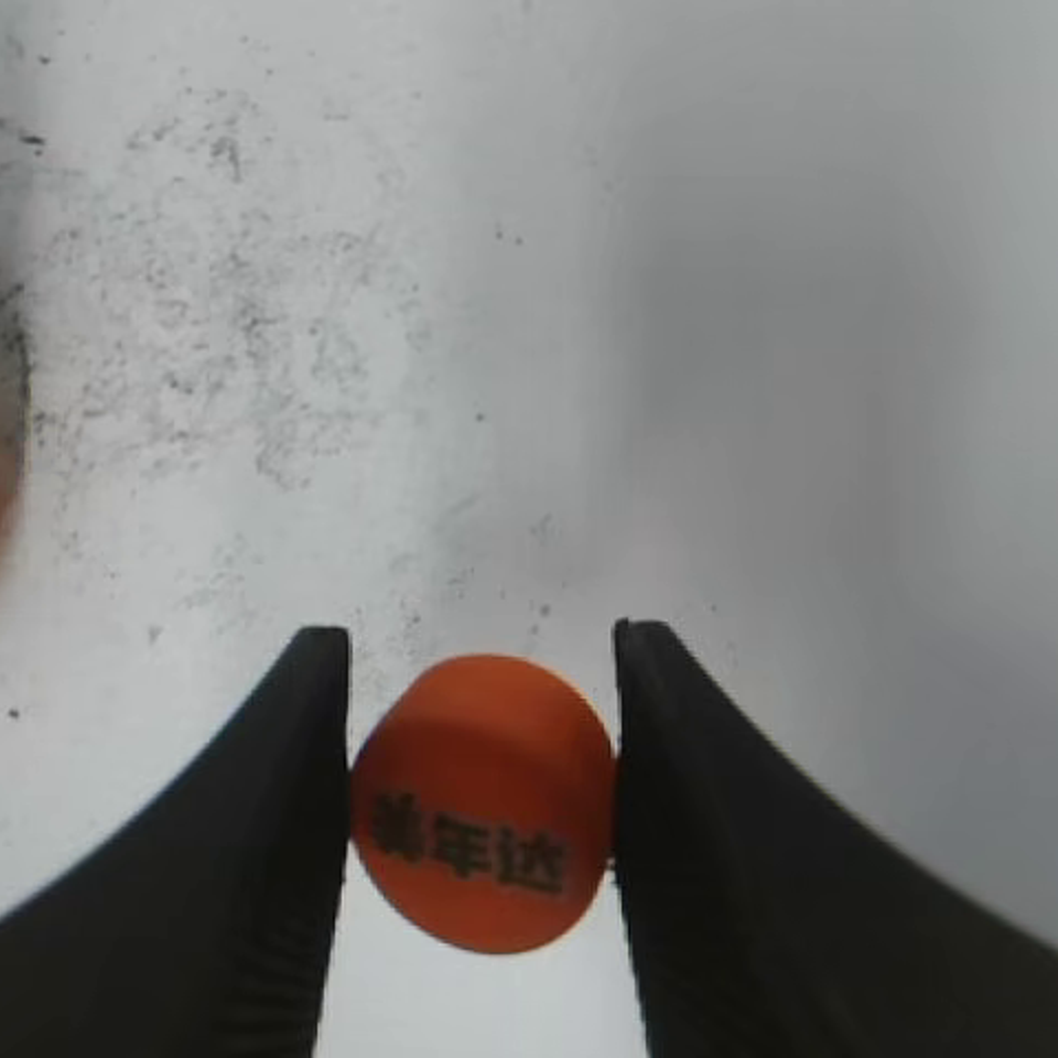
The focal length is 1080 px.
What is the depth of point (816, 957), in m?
0.063
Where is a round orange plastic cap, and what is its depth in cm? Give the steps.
Pixel: (483, 776)
Edges: (483, 655), (483, 951)
Size in the image = 951 - 655 = 296 px
Real size ≈ 2.9 cm
Distance from the camera = focal length · real size / size in the image = 1080 · 2.9 / 296 = 10.6 cm
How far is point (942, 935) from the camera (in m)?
0.066
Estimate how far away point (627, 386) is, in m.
0.169
